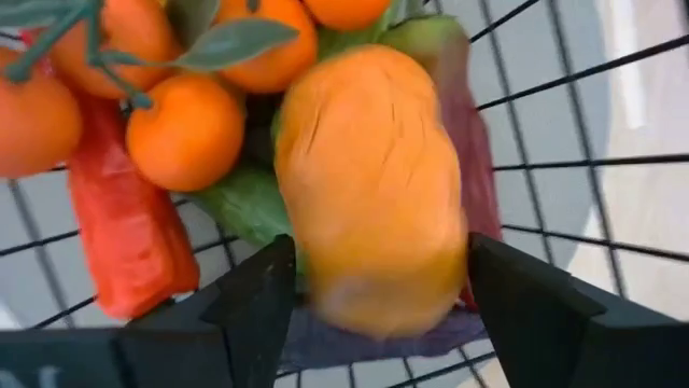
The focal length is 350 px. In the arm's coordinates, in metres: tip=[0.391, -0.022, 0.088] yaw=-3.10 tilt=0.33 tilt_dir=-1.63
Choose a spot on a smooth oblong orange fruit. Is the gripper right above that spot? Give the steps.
Smooth oblong orange fruit: at (371, 184)
Where the gripper would land: (377, 252)
Offset right in the image ≈ -0.003 m
Offset up in the image ≈ 0.021 m
Image right, in the arm's axes = (cos(yaw), sin(yaw)) = (cos(-3.10), sin(-3.10)) = (-0.999, -0.042)
Image up, in the arm's axes = (-sin(yaw), cos(yaw)) = (0.042, -0.999)
Move = offset right × image right + offset up × image up = -0.003 × (-0.999, -0.042) + 0.021 × (0.042, -0.999) = (0.004, -0.021) m
New position = tip + move = (0.391, -0.022) + (0.004, -0.021) = (0.395, -0.043) m
Distance to move = √(0.004² + (-0.021)²) = 0.021 m
Lined up (within 0.02 m)? 0.021 ≥ 0.02, so no
